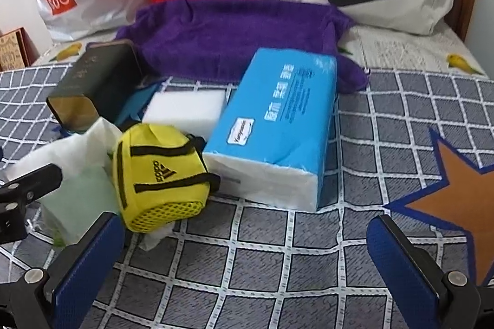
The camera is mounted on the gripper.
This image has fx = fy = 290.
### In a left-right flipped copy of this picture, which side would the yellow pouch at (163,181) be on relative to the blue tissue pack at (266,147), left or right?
Right.

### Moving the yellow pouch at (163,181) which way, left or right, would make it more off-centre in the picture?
Left.

